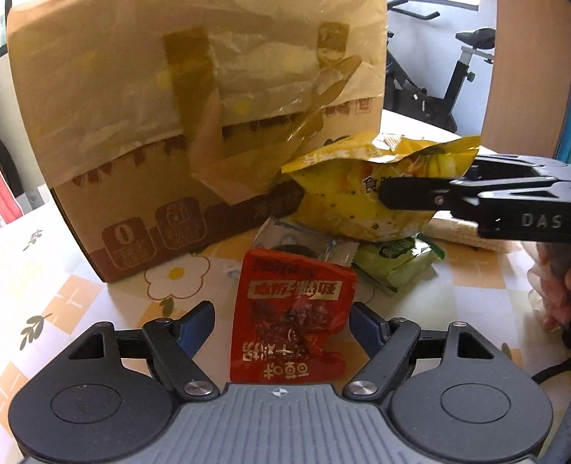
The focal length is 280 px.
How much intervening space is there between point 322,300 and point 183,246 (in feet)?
0.422

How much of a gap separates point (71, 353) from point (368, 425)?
8.8 cm

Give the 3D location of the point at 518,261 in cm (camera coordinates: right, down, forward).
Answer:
(21.6, 2.5, 18.8)

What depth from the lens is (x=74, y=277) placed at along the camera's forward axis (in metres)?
0.202

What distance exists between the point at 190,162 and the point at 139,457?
6.79 inches

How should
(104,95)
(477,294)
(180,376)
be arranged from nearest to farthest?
1. (180,376)
2. (104,95)
3. (477,294)

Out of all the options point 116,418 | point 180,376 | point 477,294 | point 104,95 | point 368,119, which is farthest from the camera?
point 368,119

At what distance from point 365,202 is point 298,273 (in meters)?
0.061

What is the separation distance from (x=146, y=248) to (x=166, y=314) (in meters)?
0.055

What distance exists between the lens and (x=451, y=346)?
7.3 cm

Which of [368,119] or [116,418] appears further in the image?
[368,119]

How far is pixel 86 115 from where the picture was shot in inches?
4.87

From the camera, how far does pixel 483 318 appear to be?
6.00 inches

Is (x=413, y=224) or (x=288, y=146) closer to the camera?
(x=413, y=224)

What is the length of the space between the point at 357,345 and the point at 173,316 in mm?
121

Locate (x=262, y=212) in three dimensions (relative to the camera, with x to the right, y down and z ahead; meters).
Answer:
(-0.020, -0.017, 0.237)

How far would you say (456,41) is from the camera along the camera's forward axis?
1047 mm

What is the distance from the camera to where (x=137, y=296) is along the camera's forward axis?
18.7 cm

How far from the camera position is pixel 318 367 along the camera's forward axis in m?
0.130

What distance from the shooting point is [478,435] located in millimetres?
35

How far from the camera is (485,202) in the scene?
100 millimetres

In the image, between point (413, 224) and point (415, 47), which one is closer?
point (413, 224)

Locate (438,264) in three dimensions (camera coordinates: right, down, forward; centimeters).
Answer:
(12.2, 2.5, 19.6)
